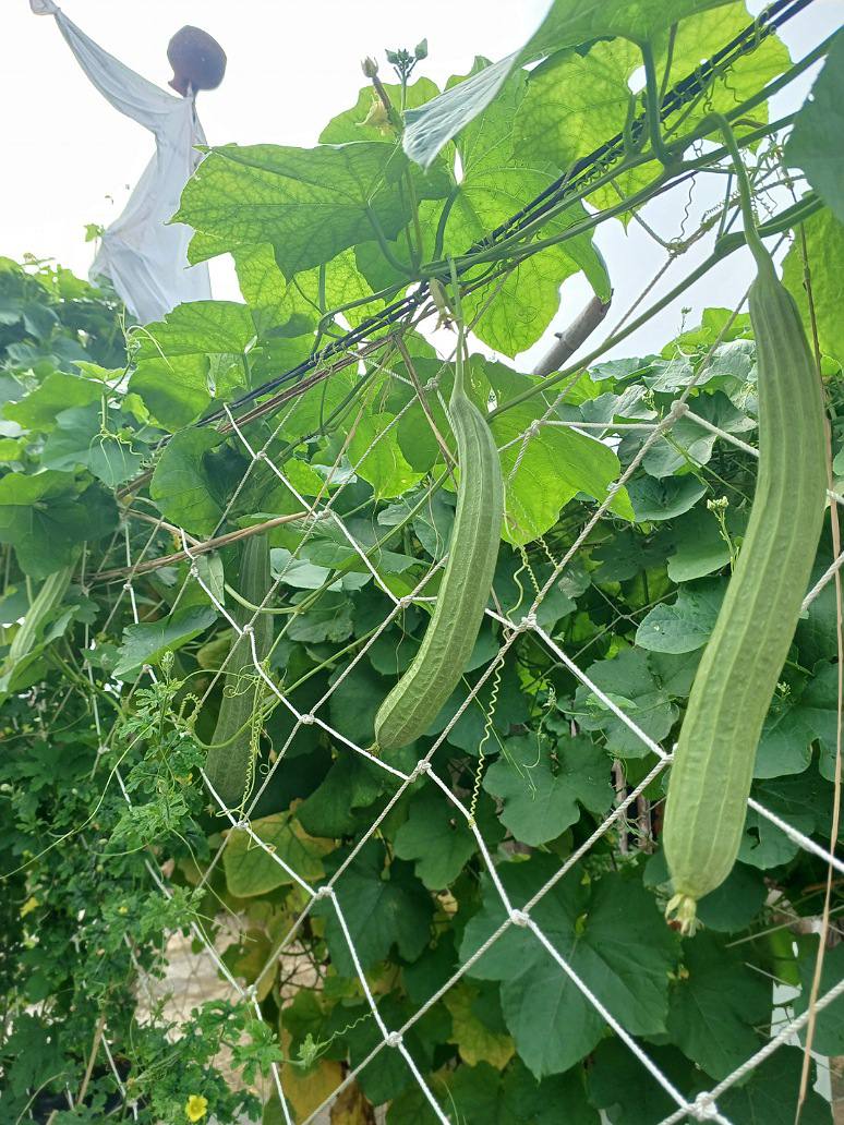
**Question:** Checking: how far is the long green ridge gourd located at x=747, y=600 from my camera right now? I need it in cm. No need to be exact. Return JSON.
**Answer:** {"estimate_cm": 45}

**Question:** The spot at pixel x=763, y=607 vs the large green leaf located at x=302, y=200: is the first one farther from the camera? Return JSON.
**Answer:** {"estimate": false}

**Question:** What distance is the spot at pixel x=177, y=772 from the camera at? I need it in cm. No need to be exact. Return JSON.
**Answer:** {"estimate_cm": 94}

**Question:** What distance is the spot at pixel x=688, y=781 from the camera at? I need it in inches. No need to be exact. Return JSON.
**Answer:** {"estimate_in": 18}

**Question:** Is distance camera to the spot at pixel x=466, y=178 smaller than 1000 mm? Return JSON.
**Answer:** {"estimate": true}

